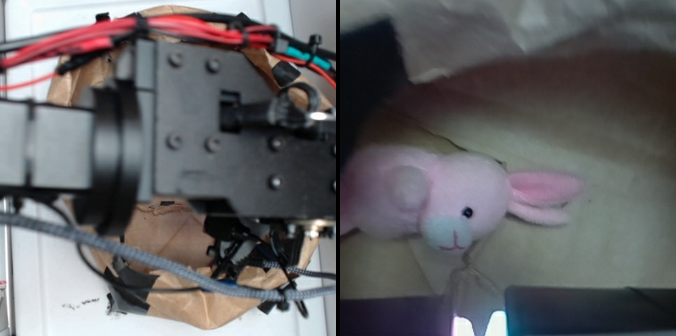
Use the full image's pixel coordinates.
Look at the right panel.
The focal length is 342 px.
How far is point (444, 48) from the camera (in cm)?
7.3
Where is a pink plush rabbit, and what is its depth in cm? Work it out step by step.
Pixel: (430, 198)
Endpoints: (438, 250), (446, 153)
Size in the image = √((446 − 438)² + (250 − 153)²) = 97 px
Physical size ≈ 3.6 cm
Depth = focal length × physical size / size in the image = 342 × 3.6 / 97 = 12.7 cm
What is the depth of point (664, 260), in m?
0.157
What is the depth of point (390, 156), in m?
0.120
